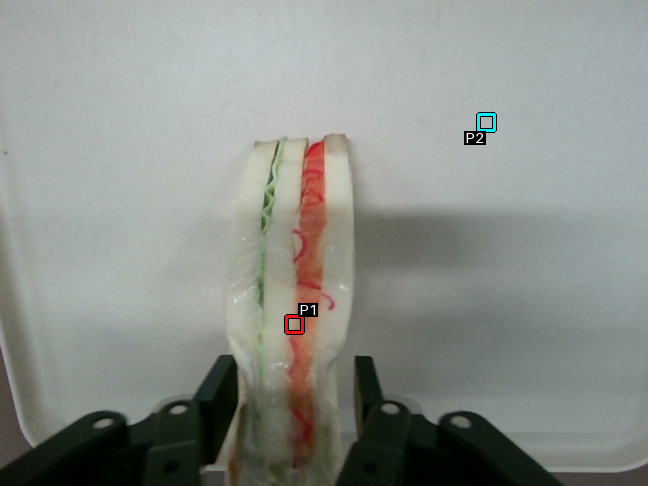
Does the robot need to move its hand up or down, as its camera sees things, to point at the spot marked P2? up
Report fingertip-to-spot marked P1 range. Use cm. 3.5
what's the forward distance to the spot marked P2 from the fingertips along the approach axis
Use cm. 4.5
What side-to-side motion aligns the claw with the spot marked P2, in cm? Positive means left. -9.0
